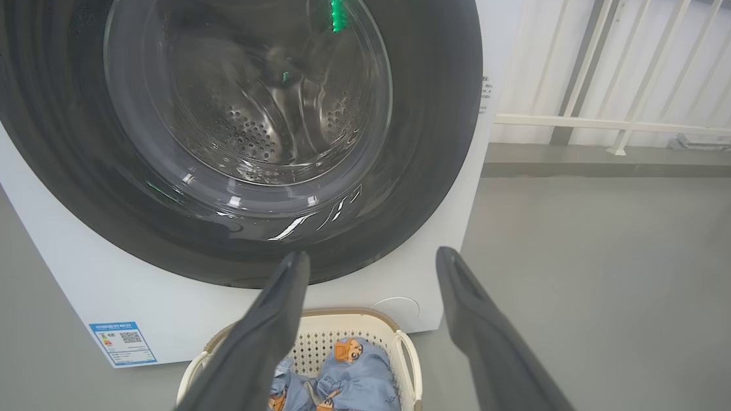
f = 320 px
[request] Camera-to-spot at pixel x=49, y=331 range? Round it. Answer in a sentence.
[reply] Along the camera's viewing axis, the spot at pixel x=49, y=331 is 0.60 meters out.
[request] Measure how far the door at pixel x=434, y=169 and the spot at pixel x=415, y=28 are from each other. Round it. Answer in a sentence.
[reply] The real-world distance between the door at pixel x=434, y=169 and the spot at pixel x=415, y=28 is approximately 0.15 meters.
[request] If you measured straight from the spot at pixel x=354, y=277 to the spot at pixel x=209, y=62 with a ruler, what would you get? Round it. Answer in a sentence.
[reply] From the spot at pixel x=354, y=277 to the spot at pixel x=209, y=62 it is 0.35 meters.
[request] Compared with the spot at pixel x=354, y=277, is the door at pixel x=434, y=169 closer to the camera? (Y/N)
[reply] Y
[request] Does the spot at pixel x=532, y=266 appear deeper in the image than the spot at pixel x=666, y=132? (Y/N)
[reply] N
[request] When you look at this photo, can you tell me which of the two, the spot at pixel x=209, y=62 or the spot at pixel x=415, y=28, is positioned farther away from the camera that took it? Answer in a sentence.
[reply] Between the spot at pixel x=209, y=62 and the spot at pixel x=415, y=28, the one lying at greater depth is the spot at pixel x=209, y=62.
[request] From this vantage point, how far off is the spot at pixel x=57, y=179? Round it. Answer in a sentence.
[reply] The range from the camera to the spot at pixel x=57, y=179 is 0.33 meters.
